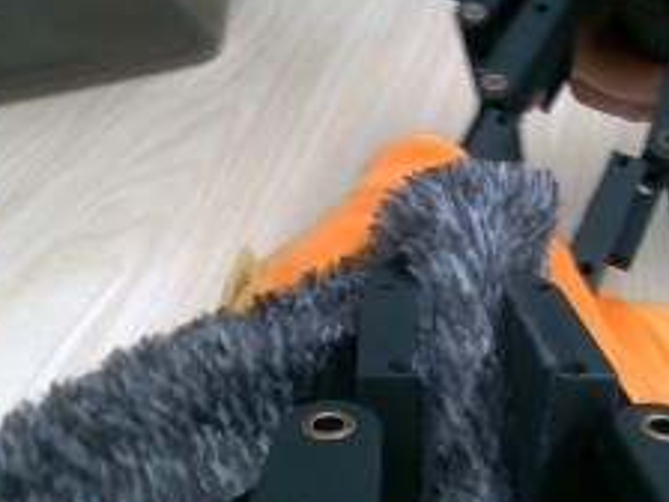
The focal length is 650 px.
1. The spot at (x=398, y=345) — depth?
7.8 centimeters
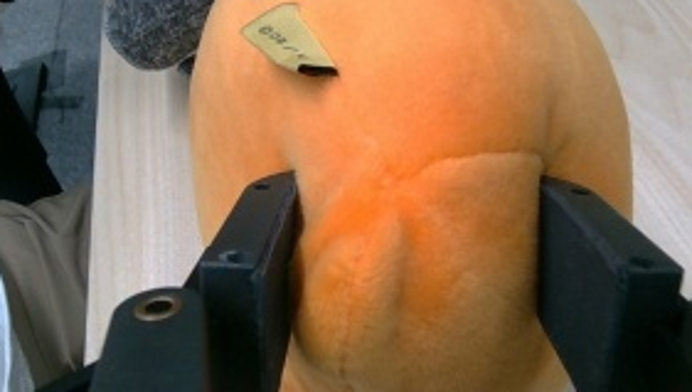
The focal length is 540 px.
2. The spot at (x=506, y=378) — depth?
8.7 centimeters
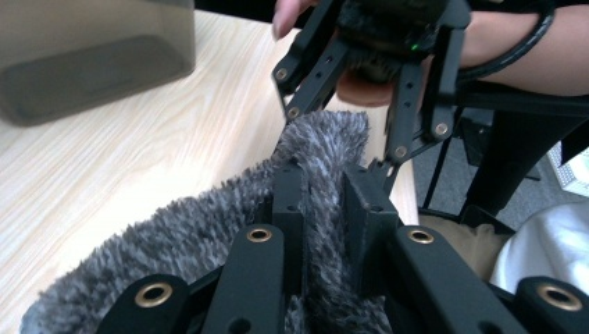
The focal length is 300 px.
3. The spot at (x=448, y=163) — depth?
127.6 centimeters
